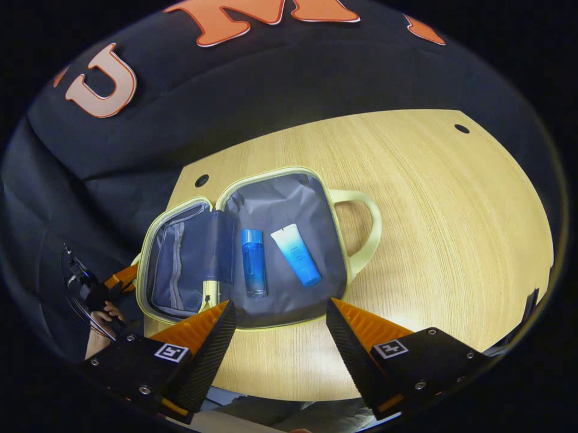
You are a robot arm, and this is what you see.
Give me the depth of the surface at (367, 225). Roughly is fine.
332 millimeters
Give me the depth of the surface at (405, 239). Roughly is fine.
295 millimeters
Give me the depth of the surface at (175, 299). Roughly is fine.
307 millimeters
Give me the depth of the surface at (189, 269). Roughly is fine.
346 millimeters
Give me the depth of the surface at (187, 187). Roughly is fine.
567 millimeters
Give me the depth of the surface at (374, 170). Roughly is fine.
390 millimeters
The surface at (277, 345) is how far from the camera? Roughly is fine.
251 millimeters
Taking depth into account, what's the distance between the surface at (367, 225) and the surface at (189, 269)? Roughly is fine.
362 millimeters
